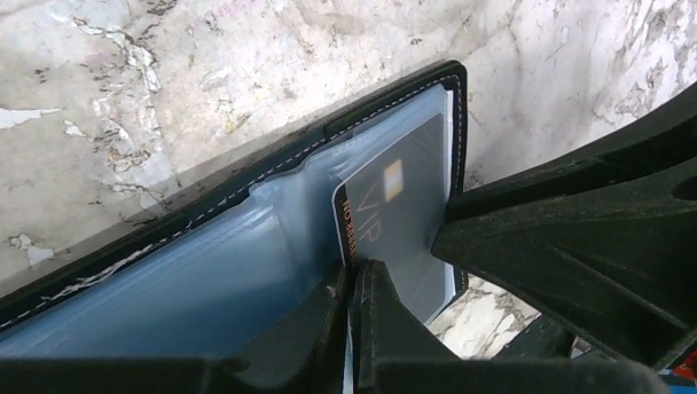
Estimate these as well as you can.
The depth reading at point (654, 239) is 137mm.
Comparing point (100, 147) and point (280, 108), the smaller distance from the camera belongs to point (100, 147).
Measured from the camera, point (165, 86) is 108mm away.
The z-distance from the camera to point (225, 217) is 123mm.
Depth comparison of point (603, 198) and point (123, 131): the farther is point (603, 198).
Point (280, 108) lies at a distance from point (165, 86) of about 30mm.
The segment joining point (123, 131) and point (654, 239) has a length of 141mm.
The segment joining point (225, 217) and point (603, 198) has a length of 103mm.
